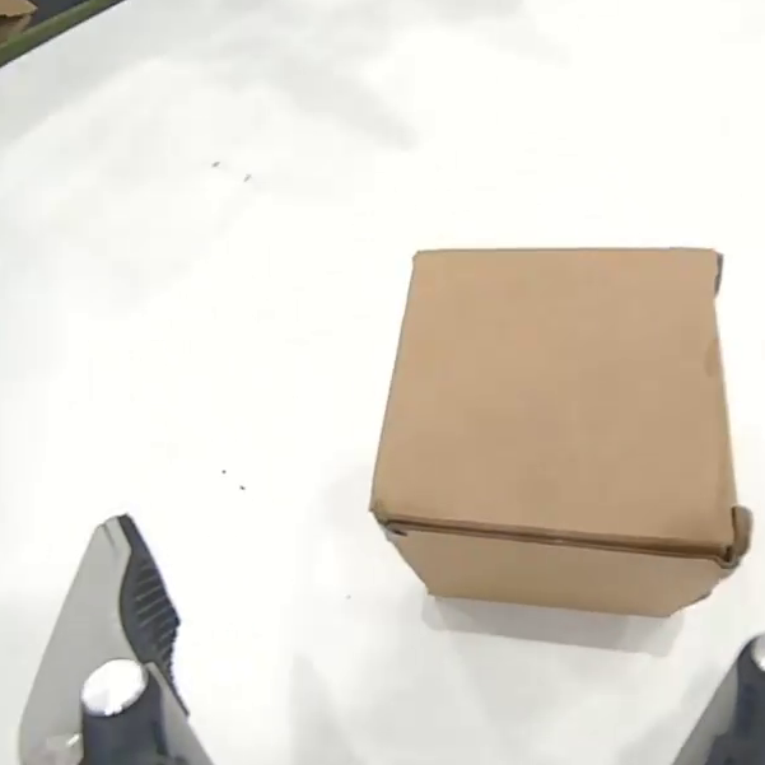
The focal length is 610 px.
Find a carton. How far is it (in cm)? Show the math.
Pixel: (560, 423)
Endpoints: (381, 433), (729, 433)
Span in pixels = 729 - 381 = 348 px
Real span ~ 8.2 cm
Depth = focal length * real span / span in pixels = 610 * 8.2 / 348 = 14.4 cm
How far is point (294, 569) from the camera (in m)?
0.222
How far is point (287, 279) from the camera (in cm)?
27.6
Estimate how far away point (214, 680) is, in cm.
21.0
